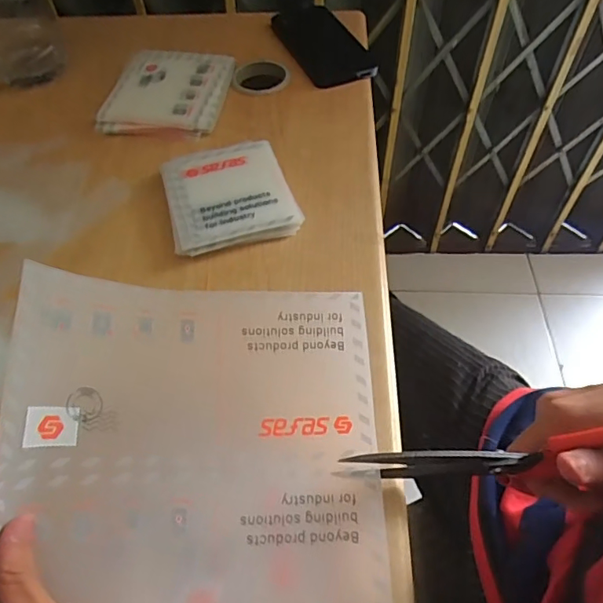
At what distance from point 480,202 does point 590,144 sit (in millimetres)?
271

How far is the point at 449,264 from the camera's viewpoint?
134.6 centimetres

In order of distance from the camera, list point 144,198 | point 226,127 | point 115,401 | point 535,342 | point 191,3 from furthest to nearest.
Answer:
point 535,342 → point 191,3 → point 226,127 → point 144,198 → point 115,401

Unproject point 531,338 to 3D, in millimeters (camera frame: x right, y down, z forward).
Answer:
(582, 92, 1236)

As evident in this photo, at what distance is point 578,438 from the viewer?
0.267 m

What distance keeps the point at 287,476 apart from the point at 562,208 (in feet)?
4.170

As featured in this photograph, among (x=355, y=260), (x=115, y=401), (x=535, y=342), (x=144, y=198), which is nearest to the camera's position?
(x=115, y=401)

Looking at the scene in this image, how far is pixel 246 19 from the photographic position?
605 mm

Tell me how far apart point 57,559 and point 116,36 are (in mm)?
563

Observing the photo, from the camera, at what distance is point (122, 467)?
274 millimetres

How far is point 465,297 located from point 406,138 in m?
0.446

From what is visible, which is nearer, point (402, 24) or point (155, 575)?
point (155, 575)

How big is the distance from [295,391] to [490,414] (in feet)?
0.935

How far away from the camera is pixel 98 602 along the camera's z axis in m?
0.254

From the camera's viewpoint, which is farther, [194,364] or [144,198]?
[144,198]

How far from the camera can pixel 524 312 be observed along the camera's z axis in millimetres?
1258

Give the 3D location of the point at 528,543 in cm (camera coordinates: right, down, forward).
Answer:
(18.5, 19.7, 39.7)

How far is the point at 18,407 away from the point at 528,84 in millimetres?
1148

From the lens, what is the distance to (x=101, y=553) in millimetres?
261

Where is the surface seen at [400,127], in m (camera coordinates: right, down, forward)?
(0.216, -0.380, 1.067)

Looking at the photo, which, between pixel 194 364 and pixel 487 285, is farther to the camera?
pixel 487 285

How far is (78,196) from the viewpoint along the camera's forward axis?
0.447m

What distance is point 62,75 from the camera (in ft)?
1.760
